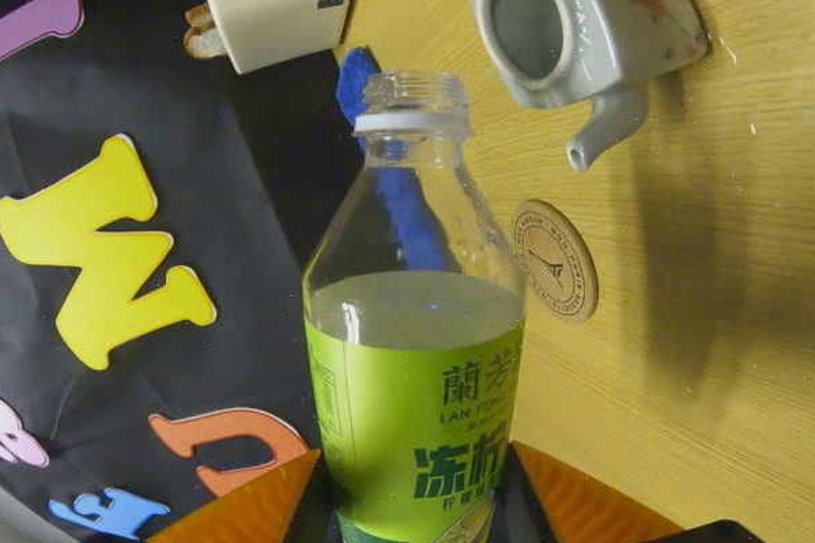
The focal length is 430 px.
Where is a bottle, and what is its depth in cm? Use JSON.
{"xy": [412, 283], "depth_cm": 9.4}
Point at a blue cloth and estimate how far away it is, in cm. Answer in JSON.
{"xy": [400, 192], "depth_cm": 10.0}
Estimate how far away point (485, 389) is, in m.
0.10
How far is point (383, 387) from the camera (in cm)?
9.4
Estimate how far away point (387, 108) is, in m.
0.10
